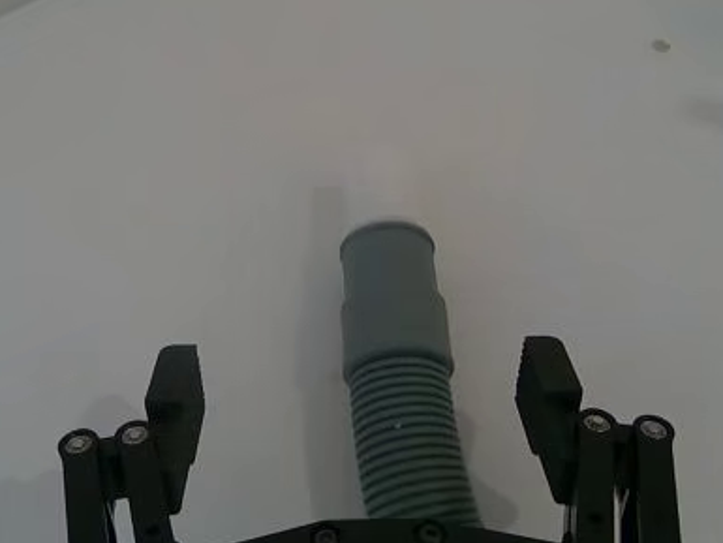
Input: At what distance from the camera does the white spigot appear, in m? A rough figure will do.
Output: I don't see any white spigot in this image.
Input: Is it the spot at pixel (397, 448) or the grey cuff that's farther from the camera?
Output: the grey cuff
